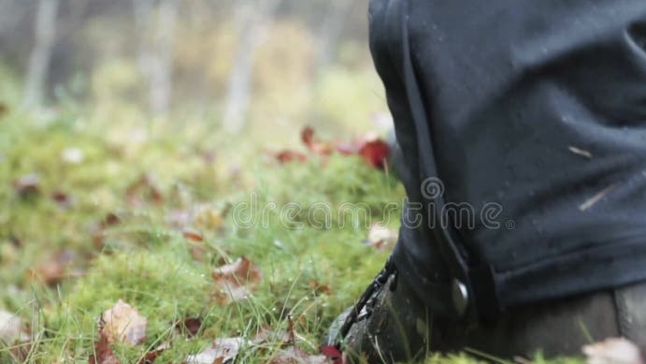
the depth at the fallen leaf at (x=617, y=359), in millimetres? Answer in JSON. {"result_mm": 656}
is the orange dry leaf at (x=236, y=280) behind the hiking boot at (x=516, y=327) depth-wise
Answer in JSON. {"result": true}
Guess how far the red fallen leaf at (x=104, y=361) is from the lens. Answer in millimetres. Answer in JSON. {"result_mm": 864}
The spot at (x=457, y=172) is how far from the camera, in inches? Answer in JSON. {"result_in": 28.6}
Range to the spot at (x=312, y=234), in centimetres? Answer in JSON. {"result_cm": 113.5}
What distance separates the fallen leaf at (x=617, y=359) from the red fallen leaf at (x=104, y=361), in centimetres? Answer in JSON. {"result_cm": 41.6}
